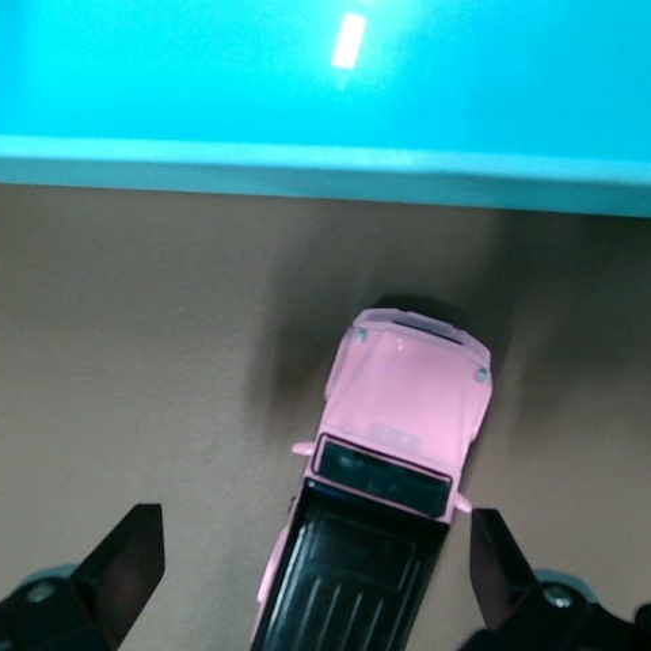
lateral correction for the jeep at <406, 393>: Right
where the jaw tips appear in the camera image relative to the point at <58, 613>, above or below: Above
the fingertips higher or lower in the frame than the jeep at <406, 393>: Lower
